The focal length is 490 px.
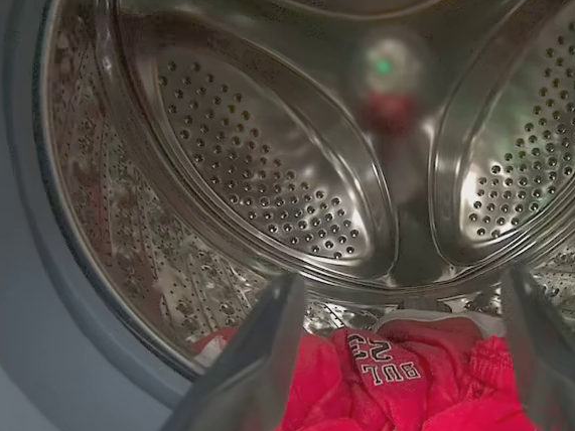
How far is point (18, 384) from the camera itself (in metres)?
0.194

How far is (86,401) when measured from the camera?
0.718ft

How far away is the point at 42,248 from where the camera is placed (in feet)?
0.751

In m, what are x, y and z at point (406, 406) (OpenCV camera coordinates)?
(0.061, 0.100, 0.244)

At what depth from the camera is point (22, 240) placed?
8.48 inches

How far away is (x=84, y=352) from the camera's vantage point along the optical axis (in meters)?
0.231

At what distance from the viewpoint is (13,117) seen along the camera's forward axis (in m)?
0.207

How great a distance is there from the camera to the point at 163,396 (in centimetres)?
25.1

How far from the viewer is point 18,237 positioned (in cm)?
21.3

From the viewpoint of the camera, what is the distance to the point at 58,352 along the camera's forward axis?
8.62 inches
